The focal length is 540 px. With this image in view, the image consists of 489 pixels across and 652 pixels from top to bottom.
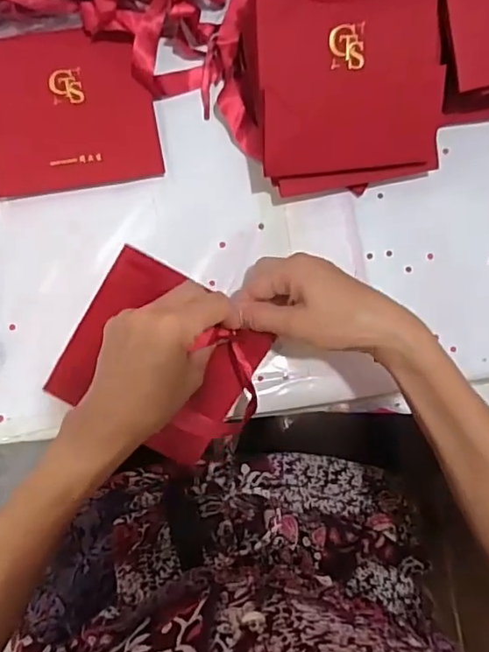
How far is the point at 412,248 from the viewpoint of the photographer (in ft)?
1.613

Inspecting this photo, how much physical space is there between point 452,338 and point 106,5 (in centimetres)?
39.7

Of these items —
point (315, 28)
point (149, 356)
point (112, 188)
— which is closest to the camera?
point (149, 356)

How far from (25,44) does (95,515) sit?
0.432 m

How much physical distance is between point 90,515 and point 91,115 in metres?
0.369

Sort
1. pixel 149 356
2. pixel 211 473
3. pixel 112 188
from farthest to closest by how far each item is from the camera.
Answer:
1. pixel 211 473
2. pixel 112 188
3. pixel 149 356

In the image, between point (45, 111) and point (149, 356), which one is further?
point (45, 111)

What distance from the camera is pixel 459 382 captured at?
0.372 meters

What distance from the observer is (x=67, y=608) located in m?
0.412

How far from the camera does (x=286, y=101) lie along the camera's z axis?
0.423m

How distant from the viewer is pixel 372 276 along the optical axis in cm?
48.5

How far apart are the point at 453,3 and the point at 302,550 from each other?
0.443 m

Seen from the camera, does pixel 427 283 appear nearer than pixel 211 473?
Yes

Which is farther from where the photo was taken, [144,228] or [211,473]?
[211,473]

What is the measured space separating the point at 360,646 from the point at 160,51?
1.563ft

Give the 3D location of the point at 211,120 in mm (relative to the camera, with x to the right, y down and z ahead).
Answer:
(-30, -180, 480)

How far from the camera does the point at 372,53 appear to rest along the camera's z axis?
0.430 m

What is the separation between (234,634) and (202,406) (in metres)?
0.185

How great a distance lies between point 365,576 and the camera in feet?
1.502

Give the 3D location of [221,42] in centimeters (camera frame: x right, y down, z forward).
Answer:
(-2.1, -23.5, 45.9)

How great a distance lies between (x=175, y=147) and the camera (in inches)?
18.53

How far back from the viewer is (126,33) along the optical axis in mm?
461

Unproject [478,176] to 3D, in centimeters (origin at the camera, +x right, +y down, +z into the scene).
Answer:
(20.7, -13.3, 50.7)
